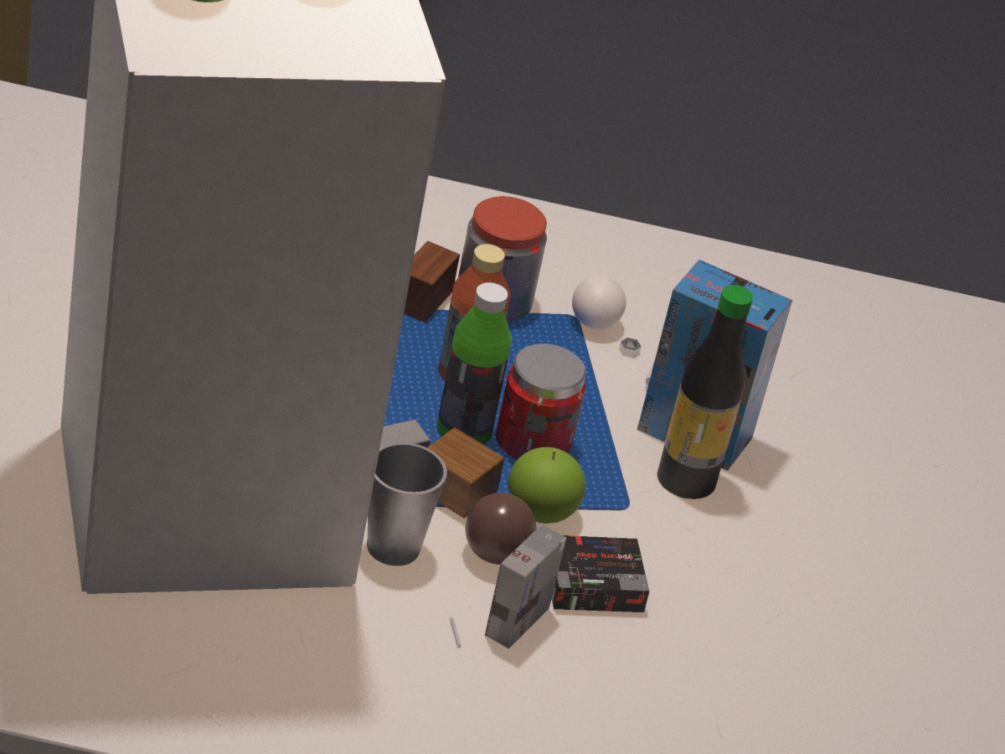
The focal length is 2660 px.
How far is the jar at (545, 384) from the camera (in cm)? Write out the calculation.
True span: about 10.3 cm
Edges: (532, 449), (554, 345)
Apparent span = sqrt((554 - 532)^2 + (449 - 345)^2) = 106 px
Distance = focal length * true span / apparent span = 2660 * 10.3 / 106 = 258.5 cm
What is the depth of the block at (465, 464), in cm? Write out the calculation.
True span: about 6.9 cm
Edges: (441, 504), (479, 442)
Apparent span = sqrt((479 - 441)^2 + (504 - 442)^2) = 73 px
Distance = focal length * true span / apparent span = 2660 * 6.9 / 73 = 251.4 cm
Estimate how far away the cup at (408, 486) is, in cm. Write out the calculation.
True span: about 11.4 cm
Edges: (394, 566), (416, 444)
Apparent span = sqrt((416 - 394)^2 + (566 - 444)^2) = 124 px
Distance = focal length * true span / apparent span = 2660 * 11.4 / 124 = 244.5 cm
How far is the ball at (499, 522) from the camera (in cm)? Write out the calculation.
True span: about 6.4 cm
Edges: (472, 548), (522, 500)
Apparent span = sqrt((522 - 472)^2 + (548 - 500)^2) = 69 px
Distance = focal length * true span / apparent span = 2660 * 6.4 / 69 = 246.7 cm
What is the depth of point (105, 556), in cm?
234.0
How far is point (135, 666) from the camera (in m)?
2.309
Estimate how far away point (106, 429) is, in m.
2.246
